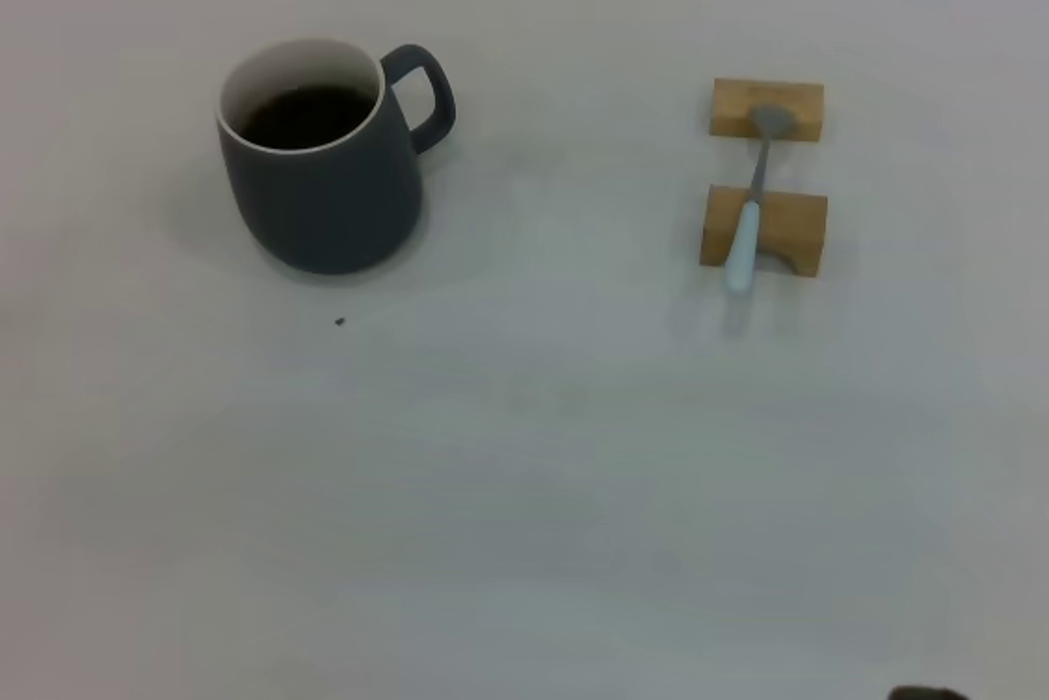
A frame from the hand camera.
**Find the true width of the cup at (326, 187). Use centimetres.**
approx. 9.8 cm

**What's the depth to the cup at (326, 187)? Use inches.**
approx. 21.1 in

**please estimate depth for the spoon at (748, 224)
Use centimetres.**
approx. 55.6 cm

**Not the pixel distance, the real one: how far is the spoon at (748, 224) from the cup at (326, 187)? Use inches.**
approx. 8.0 in

